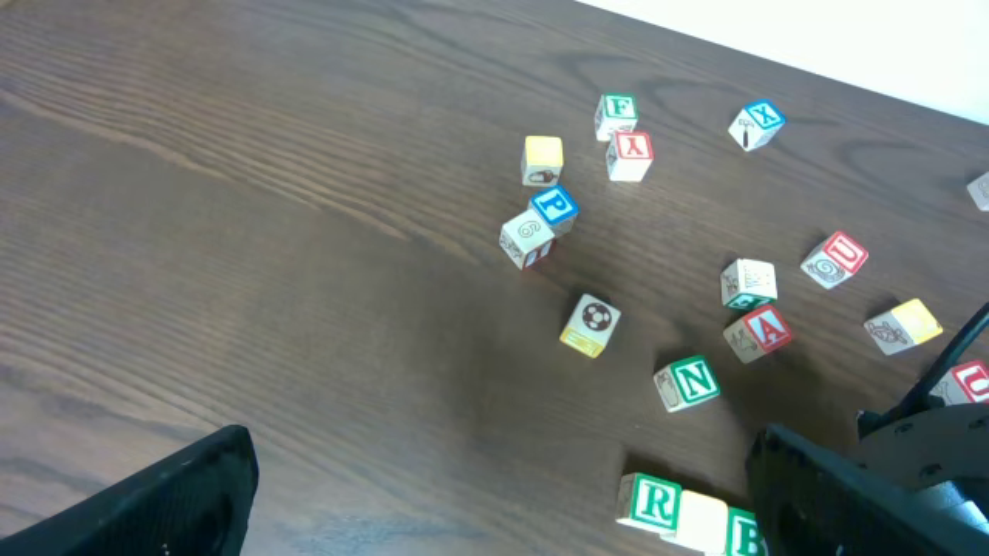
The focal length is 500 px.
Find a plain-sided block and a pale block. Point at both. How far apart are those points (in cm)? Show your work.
Plain-sided block: at (592, 323), depth: about 35.4 cm
Pale block: at (761, 121), depth: about 45.6 cm
Offset in the image plane: about 24.8 cm
Depth offset = 45.6 - 35.4 = 10.2 cm
Straight-line distance = sqrt(offset in the image plane^2 + depth offset^2) = sqrt(24.8^2 + 10.2^2) = 26.8 cm
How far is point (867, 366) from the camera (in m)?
0.39
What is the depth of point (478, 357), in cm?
36.7
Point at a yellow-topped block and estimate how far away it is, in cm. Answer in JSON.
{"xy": [912, 314], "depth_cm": 38.0}
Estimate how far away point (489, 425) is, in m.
0.35
